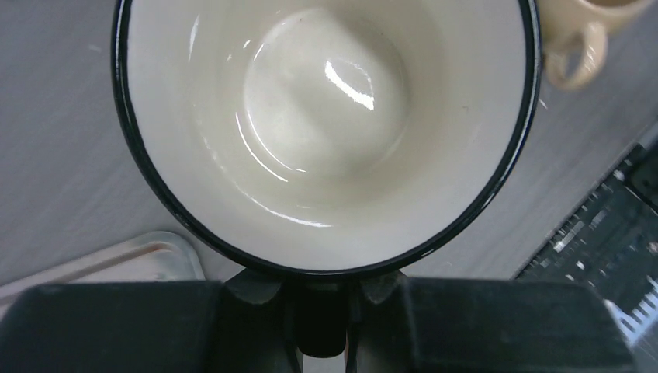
Which is closer to the camera if you compare point (102, 46) and point (188, 210)?
Answer: Looks like point (188, 210).
Of point (203, 269) and point (488, 138), which one is farther from the camera?
Answer: That's point (203, 269).
Is the distance from the camera to point (163, 191) smaller than the distance from the camera to point (615, 189)?
Answer: yes
Need depth of point (537, 276) from the camera.
Answer: It's about 342mm away.
how far between point (188, 210) and point (488, 138)
Answer: Around 85mm, point to point.
How much is the distance from point (615, 189) to point (163, 191)?
Answer: I'd say 425mm.
how far is it point (537, 276) to point (203, 269)
Answer: Approximately 345mm.
